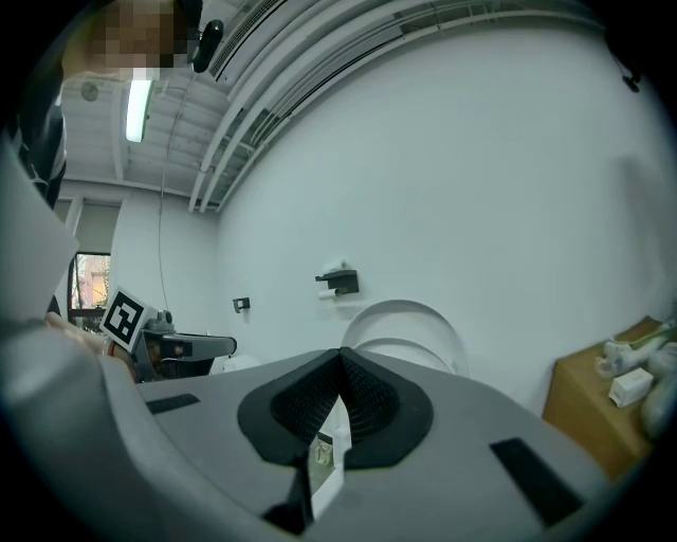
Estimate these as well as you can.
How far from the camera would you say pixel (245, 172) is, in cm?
161.6 cm
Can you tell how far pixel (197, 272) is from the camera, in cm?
179.2 cm
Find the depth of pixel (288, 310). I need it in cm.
98.2 cm
